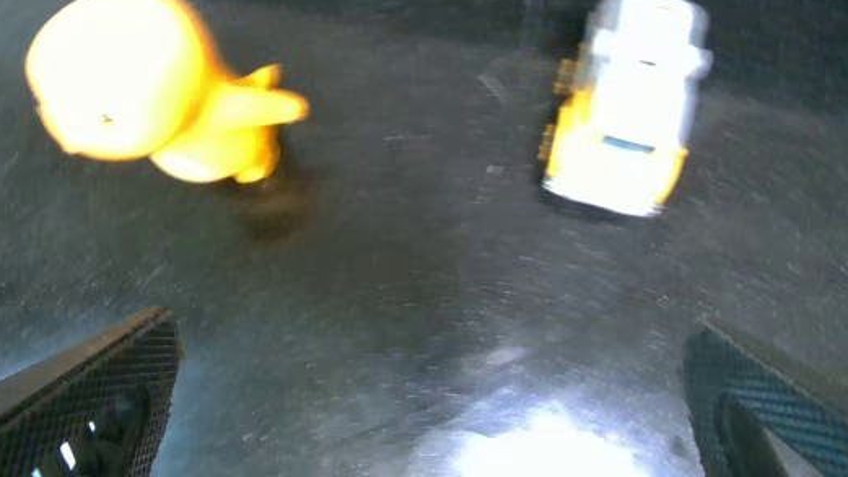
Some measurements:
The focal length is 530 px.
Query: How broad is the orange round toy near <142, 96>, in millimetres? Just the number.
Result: 68
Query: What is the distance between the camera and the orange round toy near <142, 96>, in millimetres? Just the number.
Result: 206
